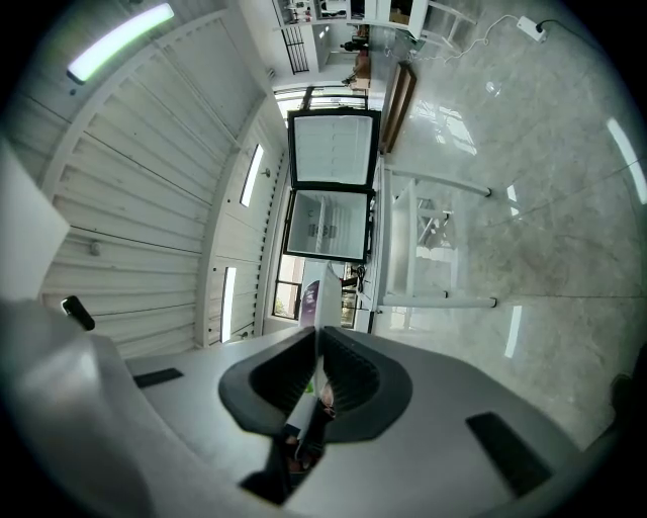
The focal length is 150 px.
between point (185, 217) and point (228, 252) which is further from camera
Point (228, 252) is deeper.
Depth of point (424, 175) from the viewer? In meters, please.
The depth is 0.69 metres.
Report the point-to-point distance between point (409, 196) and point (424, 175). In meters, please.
About 0.14 metres.
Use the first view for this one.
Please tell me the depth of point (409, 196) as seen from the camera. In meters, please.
Looks like 0.77 metres.
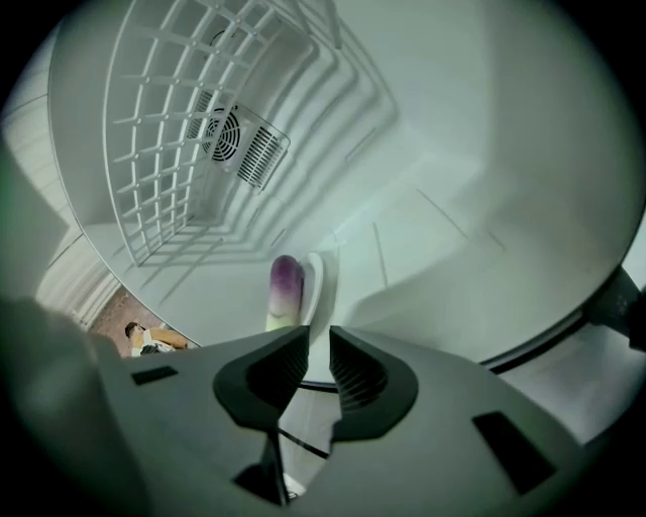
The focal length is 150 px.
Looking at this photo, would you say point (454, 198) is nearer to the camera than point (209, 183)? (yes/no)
Yes
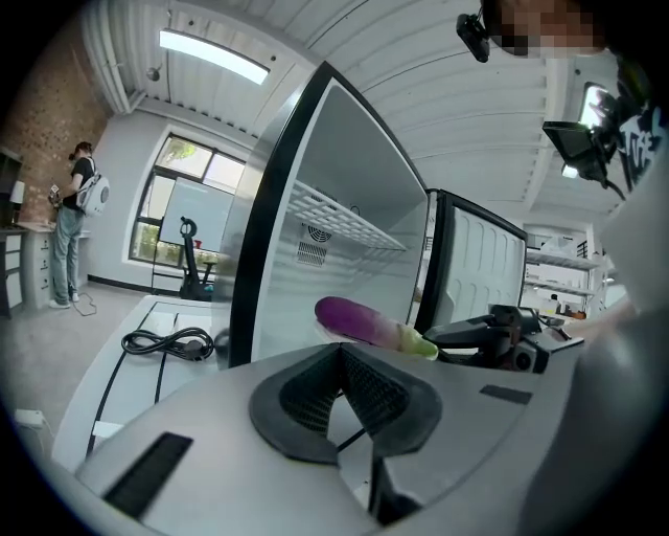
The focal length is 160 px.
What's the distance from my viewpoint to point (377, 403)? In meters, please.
Around 0.07 metres.
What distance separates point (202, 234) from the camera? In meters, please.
That's 2.03 metres.
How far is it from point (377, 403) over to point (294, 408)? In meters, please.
Just about 0.04 metres.
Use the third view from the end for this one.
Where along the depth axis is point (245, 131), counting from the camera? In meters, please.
Depth: 2.08 metres.
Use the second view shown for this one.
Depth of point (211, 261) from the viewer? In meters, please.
Close to 0.24 metres.
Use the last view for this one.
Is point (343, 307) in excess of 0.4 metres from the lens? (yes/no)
No
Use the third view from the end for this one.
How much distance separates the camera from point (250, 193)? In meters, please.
2.29 metres or so.
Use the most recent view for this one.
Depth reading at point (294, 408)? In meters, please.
0.06 metres from the camera.
